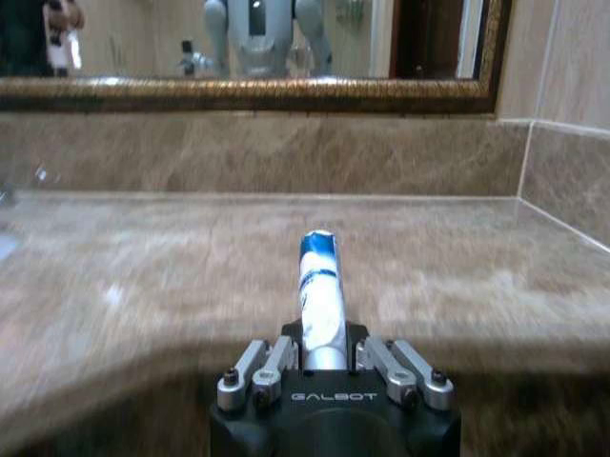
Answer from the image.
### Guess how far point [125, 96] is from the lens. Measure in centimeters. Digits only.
61.8

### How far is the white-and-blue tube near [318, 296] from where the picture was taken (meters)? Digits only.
0.214

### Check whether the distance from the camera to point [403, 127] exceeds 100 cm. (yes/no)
No.

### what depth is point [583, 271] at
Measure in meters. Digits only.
0.411

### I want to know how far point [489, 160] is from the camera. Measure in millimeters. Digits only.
630

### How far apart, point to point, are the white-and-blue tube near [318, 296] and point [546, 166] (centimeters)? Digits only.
58.6

